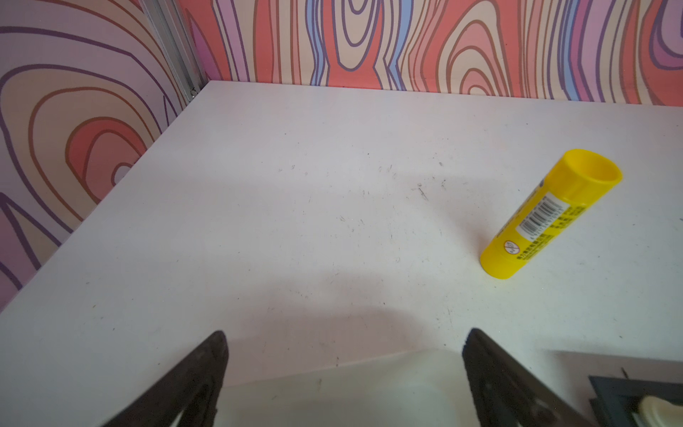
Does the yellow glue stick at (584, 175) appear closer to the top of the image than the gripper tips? Yes.
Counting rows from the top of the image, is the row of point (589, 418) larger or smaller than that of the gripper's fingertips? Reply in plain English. The row number is larger for point (589, 418).
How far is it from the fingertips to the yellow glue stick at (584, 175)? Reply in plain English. It measures 13.7 centimetres.
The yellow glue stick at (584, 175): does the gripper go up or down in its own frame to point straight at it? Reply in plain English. You'd move up.
